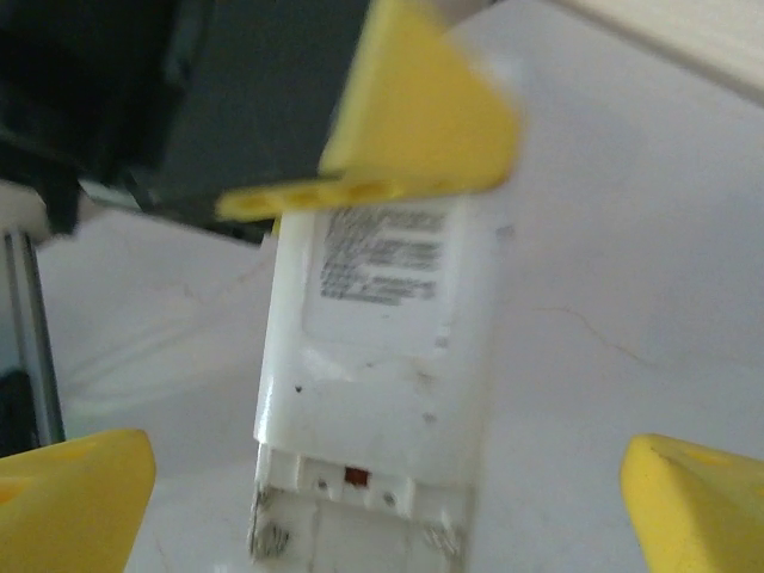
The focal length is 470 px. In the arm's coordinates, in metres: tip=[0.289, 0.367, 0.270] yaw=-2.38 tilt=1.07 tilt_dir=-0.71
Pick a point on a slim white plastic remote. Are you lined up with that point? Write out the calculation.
Slim white plastic remote: at (380, 358)
Going straight down, the gripper lands at: (391, 461)
Offset right in the picture ≈ 0.000 m
Offset up in the picture ≈ 0.018 m
Picture right, in the arm's axes = (cos(yaw), sin(yaw)) = (cos(-2.38), sin(-2.38)) = (-0.724, -0.690)
Picture up, in the arm's axes = (-sin(yaw), cos(yaw)) = (0.690, -0.724)
Move = offset right × picture right + offset up × picture up = 0.000 × (-0.724, -0.690) + 0.018 × (0.690, -0.724) = (0.012, -0.013) m
Target = tip + move = (0.289, 0.367) + (0.012, -0.013) = (0.301, 0.354) m
Length of the move = √(0.012² + (-0.013)²) = 0.018 m
Lined up (within 0.02 m)? 0.018 < 0.02, so yes
